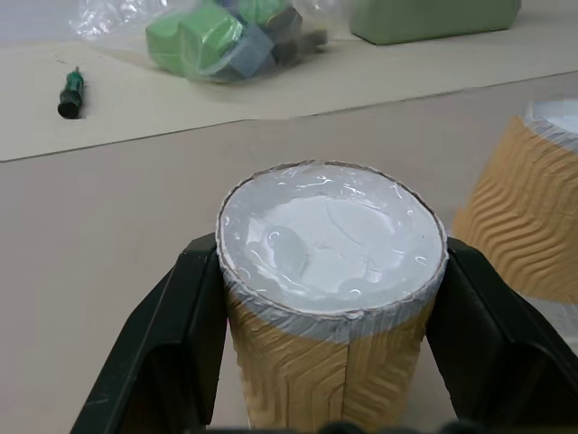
Question: Distance, the surface at (153, 314) to the surface at (348, 177) in mm?
Answer: 60 mm

Question: Now determine: the surface at (153, 314) or the surface at (233, 20), which is farther from the camera?
Answer: The surface at (233, 20)

Question: Compute the depth of the surface at (354, 151) in camera coordinates. Report lengths in mm.
Answer: 273 mm

Question: So how far away from us is the surface at (274, 238) in this picture in mm?
Answer: 82 mm

Question: Quick check: how far is the surface at (354, 151) from the surface at (233, 20) in mm?
Answer: 199 mm

